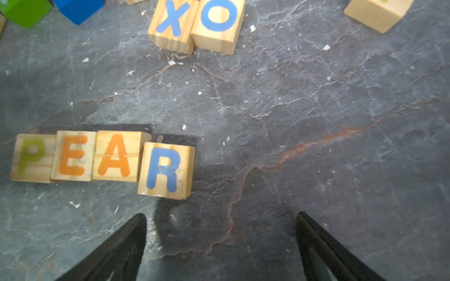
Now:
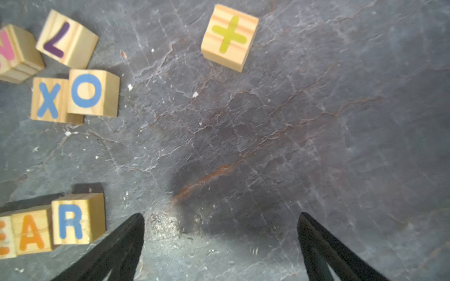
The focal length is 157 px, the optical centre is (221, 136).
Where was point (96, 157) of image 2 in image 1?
[199, 93]
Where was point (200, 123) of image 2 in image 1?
[329, 78]
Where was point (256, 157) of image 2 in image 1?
[392, 125]
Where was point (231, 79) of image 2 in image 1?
[370, 39]
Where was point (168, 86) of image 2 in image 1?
[297, 34]
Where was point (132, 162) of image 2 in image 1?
[240, 105]
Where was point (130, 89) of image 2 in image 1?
[252, 30]
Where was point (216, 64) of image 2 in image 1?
[354, 21]
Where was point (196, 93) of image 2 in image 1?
[328, 46]
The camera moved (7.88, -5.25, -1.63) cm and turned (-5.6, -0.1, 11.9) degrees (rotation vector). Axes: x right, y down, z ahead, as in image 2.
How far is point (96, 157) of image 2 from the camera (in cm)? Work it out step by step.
Same point in image 1: (199, 93)
Lens distortion: small
Without the rotation = (199, 93) rotated by (5.6, 0.1, -11.9) degrees = (188, 82)
Shift in x = 188 - 96 = 92 px
Pixels from centre = 188 - 221 = -33 px
Depth = (focal length * move right - pixels from centre * move ahead) / shift = (157 * 7.88 - (-33) * (-1.63)) / 92 = (1237.16 - 53.79) / 92 = 1183.37 / 92 = 12.9 cm
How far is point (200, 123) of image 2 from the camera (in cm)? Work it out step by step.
Same point in image 1: (329, 78)
Lens distortion: small
Without the rotation = (329, 78) rotated by (5.6, 0.1, -11.9) degrees = (318, 37)
Shift in x = 318 - 200 = 118 px
Pixels from centre = 318 - 221 = 97 px
Depth = (focal length * move right - pixels from centre * move ahead) / shift = (157 * 7.88 - 97 * (-1.63)) / 118 = (1237.16 - (-158.11)) / 118 = 1395.27 / 118 = 11.8 cm
